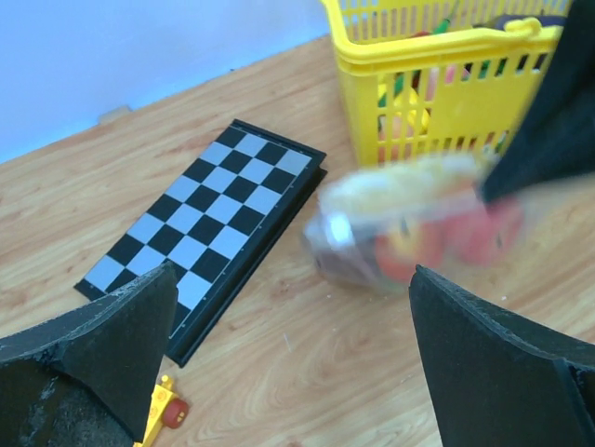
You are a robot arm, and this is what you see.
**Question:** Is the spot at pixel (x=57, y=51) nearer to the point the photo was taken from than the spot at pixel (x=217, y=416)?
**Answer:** No

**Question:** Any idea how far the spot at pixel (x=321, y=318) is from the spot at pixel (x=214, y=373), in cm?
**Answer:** 13.1 centimetres

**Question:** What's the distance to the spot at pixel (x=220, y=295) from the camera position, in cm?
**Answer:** 45.2 centimetres

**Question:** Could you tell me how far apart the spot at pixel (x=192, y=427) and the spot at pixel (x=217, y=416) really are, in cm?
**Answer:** 2.6 centimetres

